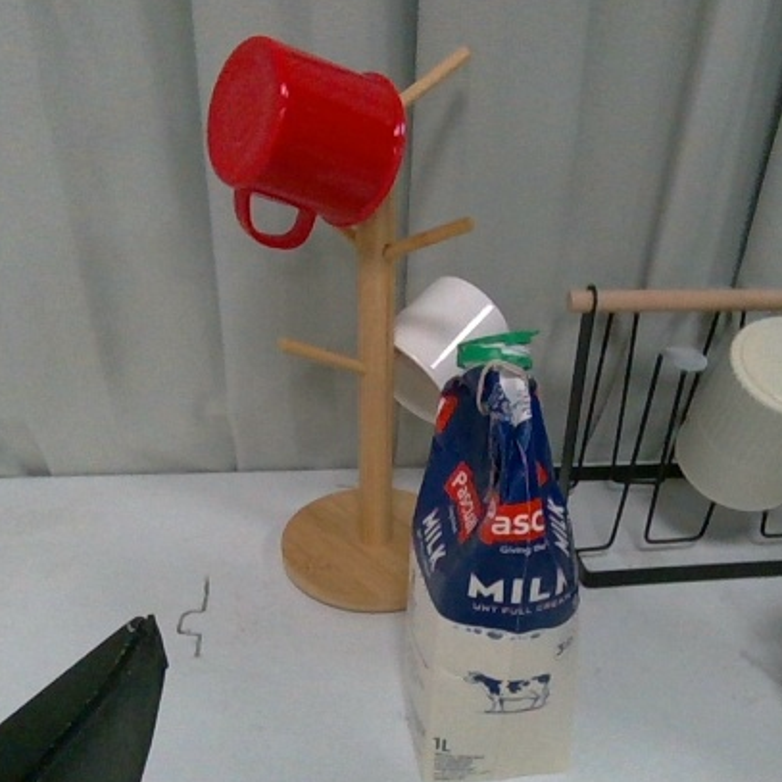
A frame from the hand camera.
Input: Tell me which way, left or right, the TCP should go for the wooden mug tree.
Output: left
Input: Aligning with the red mug. Lateral correction? Vertical correction?
Output: 4.6 centimetres left / 2.8 centimetres up
Input: Would the gripper still be short of the wooden mug tree after advancing 20 centimetres in the direction it points? True or false?
Output: true
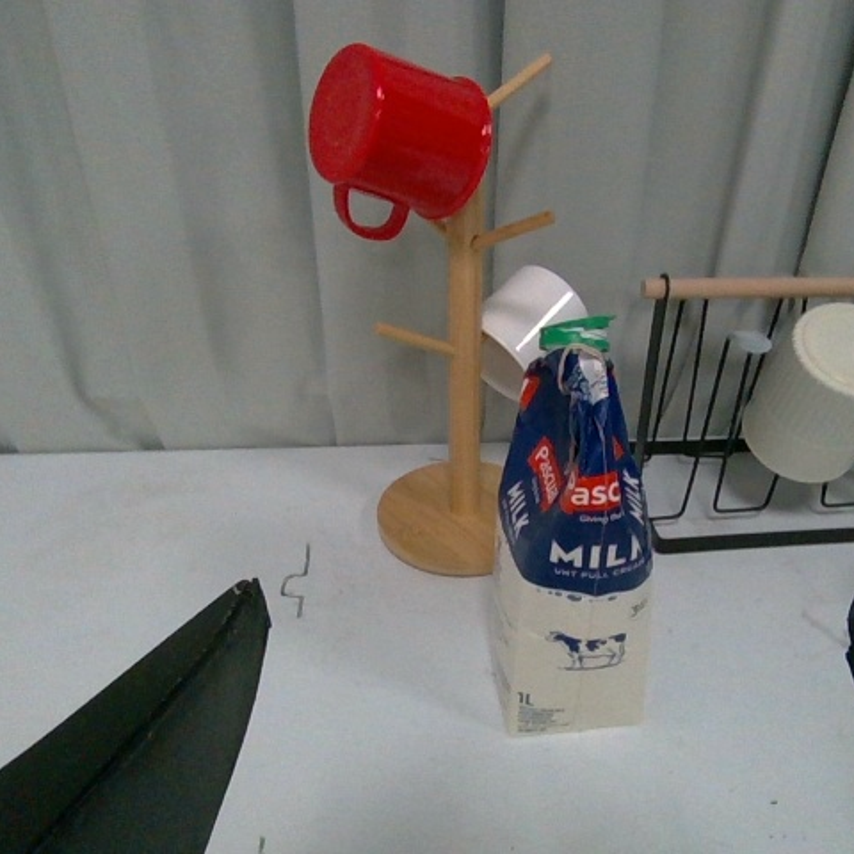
Input: Tell me which way, left or right, the TCP should go for the cup near <838, 374>.
Output: right
Input: Aligning with the red mug. Lateral correction? Vertical correction?
Output: 4.6 centimetres left / 2.8 centimetres up
Input: Would the gripper still be short of the red mug after advancing 20 centimetres in the direction it points? True or false?
Output: true
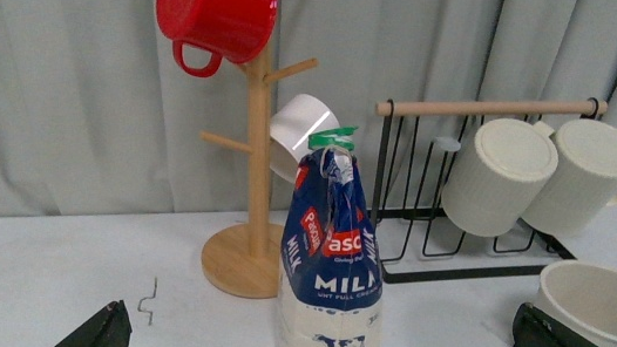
Input: Tell me which way, left or right, the TCP should go for the wooden mug tree.
Output: left
Input: Aligning with the red mug. Lateral correction? Vertical correction?
Output: 4.6 centimetres left / 2.8 centimetres up
Input: Would the gripper still be short of the cup near <502, 168> after advancing 70 centimetres in the direction it points? True or false?
Output: false
